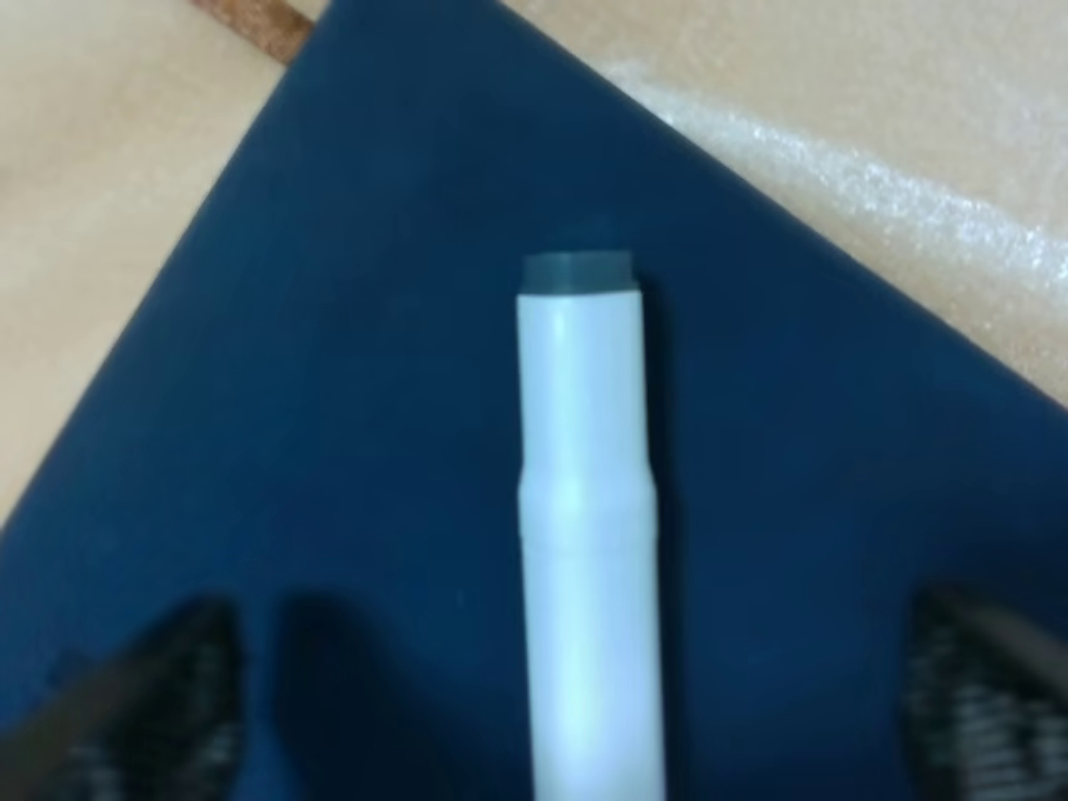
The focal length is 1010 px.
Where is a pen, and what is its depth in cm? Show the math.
Location: (583, 534)
Opposite edges: (519, 530), (659, 524)
Apparent span = √((659 - 519)² + (530 - 524)²) = 140 px
True span ≈ 1.9 cm
Distance = focal length × true span / apparent span = 1010 × 1.9 / 140 = 13.7 cm
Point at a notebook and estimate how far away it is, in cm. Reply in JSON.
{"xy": [336, 418], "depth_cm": 15.0}
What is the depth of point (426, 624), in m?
0.15
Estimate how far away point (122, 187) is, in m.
0.16
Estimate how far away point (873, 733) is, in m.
0.17
